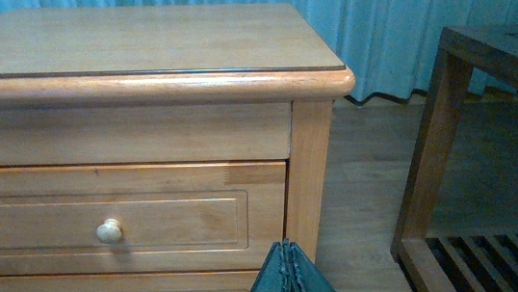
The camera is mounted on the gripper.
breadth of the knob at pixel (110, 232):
25 mm
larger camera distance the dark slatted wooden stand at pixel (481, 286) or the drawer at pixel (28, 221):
the dark slatted wooden stand
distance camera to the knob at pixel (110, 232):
390 mm
